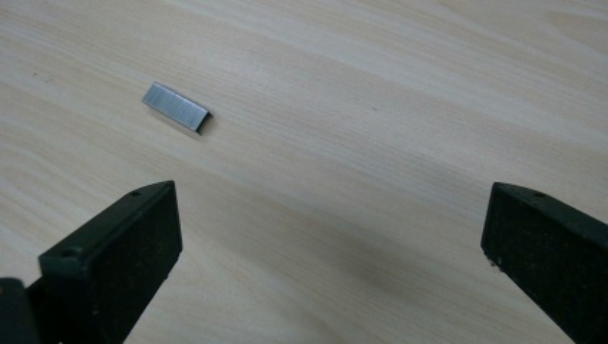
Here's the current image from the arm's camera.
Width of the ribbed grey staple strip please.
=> 0.01 meters
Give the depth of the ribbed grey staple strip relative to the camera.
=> 0.16 meters
